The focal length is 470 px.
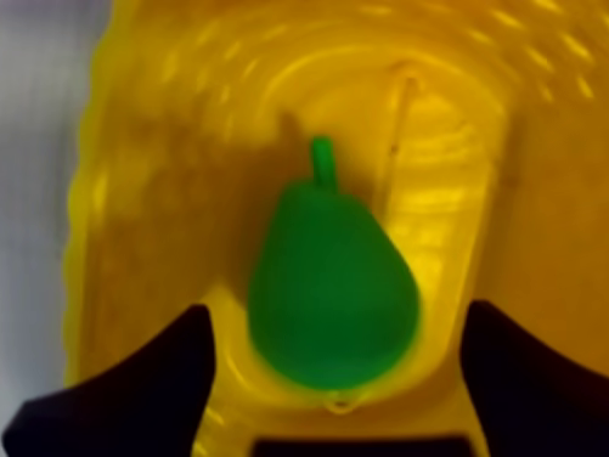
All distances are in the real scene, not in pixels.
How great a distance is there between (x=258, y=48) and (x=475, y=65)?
3.68 inches

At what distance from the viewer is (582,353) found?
0.160 meters

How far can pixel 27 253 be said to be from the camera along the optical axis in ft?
0.701

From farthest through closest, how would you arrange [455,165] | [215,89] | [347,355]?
[455,165]
[215,89]
[347,355]

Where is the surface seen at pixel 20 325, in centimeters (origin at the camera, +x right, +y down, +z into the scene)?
(-15.7, 5.2, 22.1)

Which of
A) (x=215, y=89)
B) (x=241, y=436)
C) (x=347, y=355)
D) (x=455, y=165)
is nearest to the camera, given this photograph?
(x=347, y=355)

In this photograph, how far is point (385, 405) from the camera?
23.2 centimetres

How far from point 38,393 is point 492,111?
28.2 centimetres

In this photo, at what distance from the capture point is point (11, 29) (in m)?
0.193

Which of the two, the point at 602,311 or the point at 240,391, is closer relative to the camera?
the point at 602,311

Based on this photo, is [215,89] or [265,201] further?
[265,201]

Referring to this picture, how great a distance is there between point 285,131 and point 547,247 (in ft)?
0.411

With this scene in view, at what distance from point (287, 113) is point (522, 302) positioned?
5.27 inches

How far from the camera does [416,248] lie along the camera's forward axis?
21.0 cm

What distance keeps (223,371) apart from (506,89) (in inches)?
7.34

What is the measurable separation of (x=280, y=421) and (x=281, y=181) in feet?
0.400

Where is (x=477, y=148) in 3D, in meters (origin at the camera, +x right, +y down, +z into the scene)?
(0.077, -0.036, 0.200)

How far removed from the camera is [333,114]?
19.5 centimetres

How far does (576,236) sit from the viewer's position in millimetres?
173

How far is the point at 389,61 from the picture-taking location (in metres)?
0.188

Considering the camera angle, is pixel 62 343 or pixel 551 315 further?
pixel 62 343

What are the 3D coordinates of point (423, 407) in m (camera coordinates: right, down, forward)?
(0.062, 0.095, 0.231)

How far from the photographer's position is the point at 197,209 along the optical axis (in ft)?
0.639
